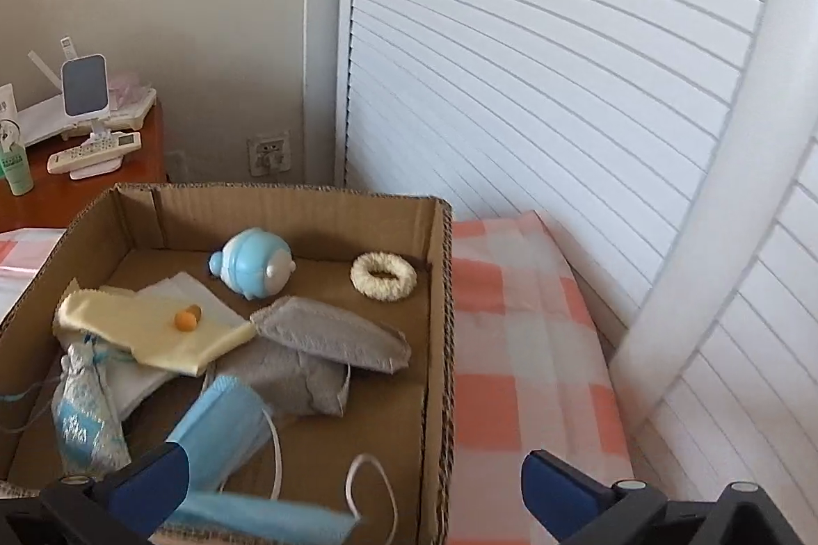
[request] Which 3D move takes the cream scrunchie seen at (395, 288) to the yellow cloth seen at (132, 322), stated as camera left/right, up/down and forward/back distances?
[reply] left: 6 inches / down: 1 inch / back: 3 inches
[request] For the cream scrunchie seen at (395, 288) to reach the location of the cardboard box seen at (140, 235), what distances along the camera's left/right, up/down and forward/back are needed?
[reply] left: 8 inches / up: 2 inches / forward: 1 inch
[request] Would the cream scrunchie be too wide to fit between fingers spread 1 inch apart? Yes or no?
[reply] yes
